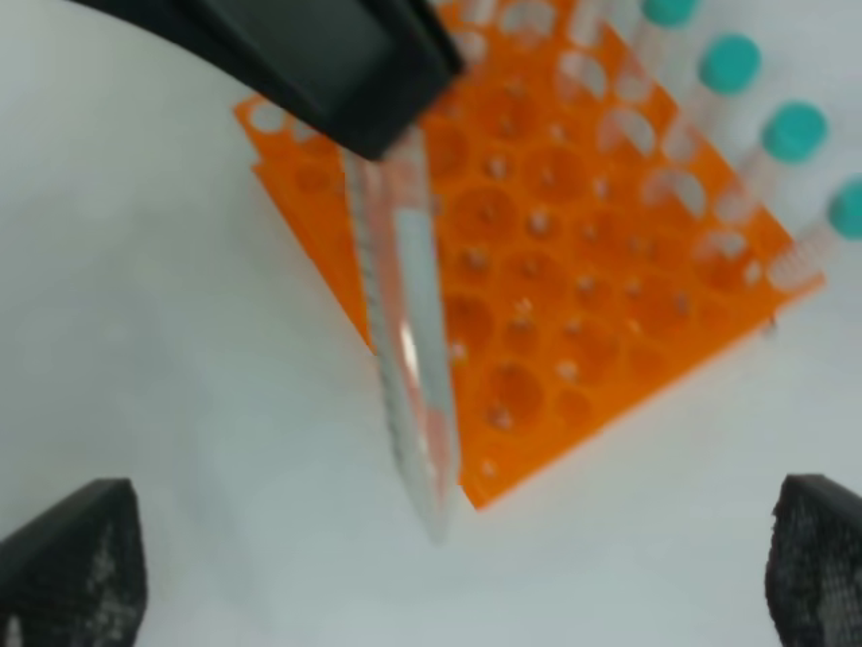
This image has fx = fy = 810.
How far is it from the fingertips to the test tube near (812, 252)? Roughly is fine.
26 cm.
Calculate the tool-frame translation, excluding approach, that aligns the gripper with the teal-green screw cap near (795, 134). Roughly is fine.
Right: 13 cm; up: 3 cm.
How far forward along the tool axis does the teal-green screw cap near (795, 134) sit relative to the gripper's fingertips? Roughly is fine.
20 cm.
